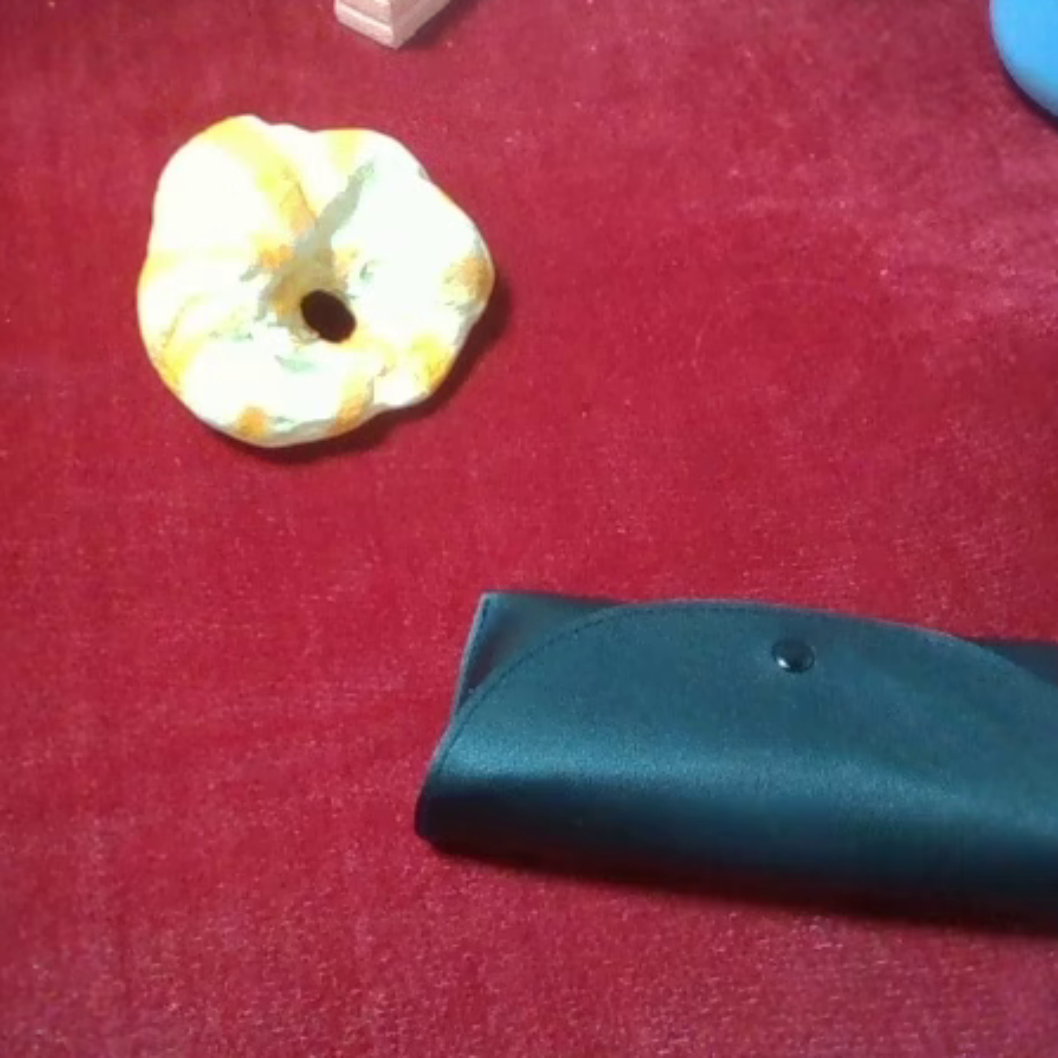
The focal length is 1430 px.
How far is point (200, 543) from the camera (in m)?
0.406
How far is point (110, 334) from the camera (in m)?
0.446
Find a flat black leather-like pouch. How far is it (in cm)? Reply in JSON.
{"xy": [770, 744], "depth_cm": 33.4}
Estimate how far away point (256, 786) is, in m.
0.369
